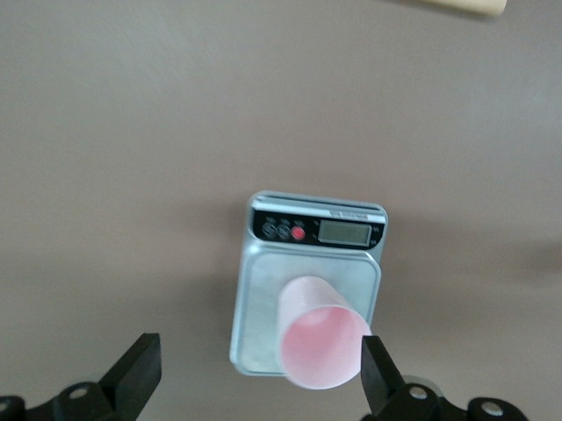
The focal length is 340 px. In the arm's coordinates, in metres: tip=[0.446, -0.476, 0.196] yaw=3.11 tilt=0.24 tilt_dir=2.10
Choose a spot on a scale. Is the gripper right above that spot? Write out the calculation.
Scale: pixel (297, 236)
Where the gripper would land: (248, 223)
Offset right in the image ≈ 0.048 m
Offset up in the image ≈ -0.014 m
Image right, in the arm's axes = (cos(yaw), sin(yaw)) = (cos(3.11), sin(3.11)) = (-1.000, 0.032)
Image up, in the arm's axes = (-sin(yaw), cos(yaw)) = (-0.032, -1.000)
Move = offset right * image right + offset up * image up = 0.048 * (-1.000, 0.032) + (-0.014) * (-0.032, -1.000) = (-0.048, 0.016) m
New position = tip + move = (0.446, -0.476) + (-0.048, 0.016) = (0.398, -0.460) m
Length of the move = sqrt((-0.048)^2 + 0.016^2) = 0.051 m
Lined up (within 0.02 m)? 0.051 >= 0.02, so no
